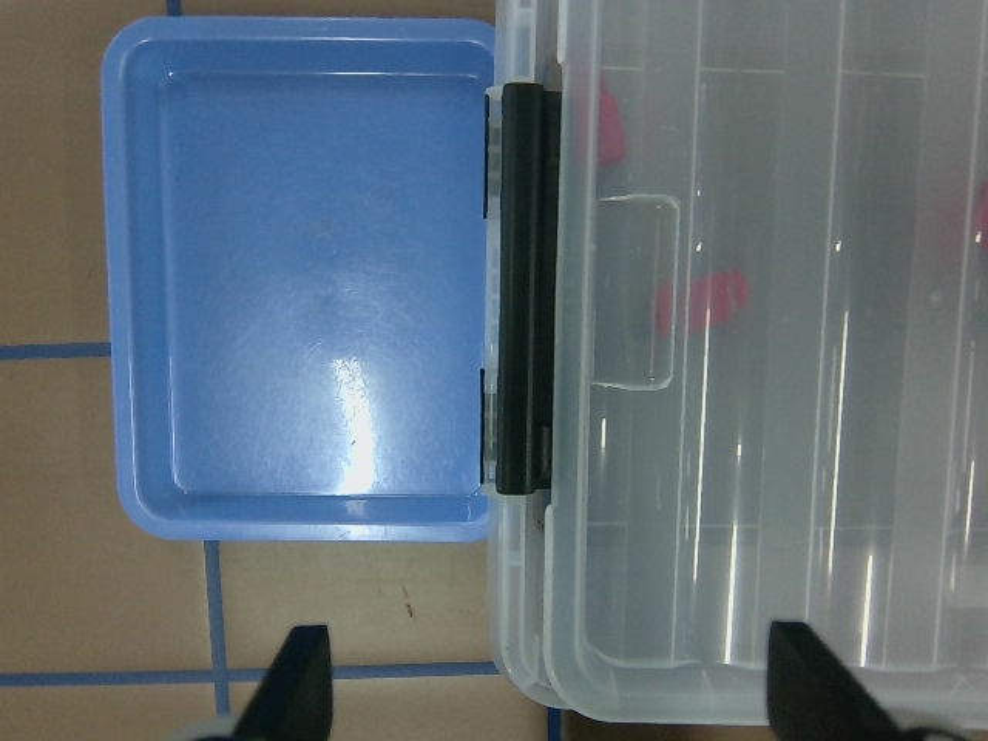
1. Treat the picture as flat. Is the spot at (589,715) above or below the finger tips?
below
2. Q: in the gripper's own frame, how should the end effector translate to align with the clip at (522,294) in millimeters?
left 2 and up 76
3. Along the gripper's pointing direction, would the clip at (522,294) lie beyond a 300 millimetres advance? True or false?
false
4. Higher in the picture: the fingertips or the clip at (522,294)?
the clip at (522,294)
